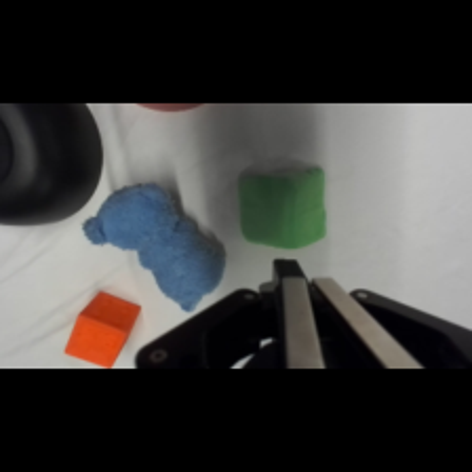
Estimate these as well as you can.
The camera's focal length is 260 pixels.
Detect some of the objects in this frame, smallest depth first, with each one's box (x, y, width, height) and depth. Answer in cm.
black bowl: [0, 103, 103, 122], 23.8 cm
blue plush toy: [84, 185, 141, 127], 26.2 cm
green block: [240, 169, 87, 80], 26.3 cm
orange cube: [65, 293, 76, 76], 28.5 cm

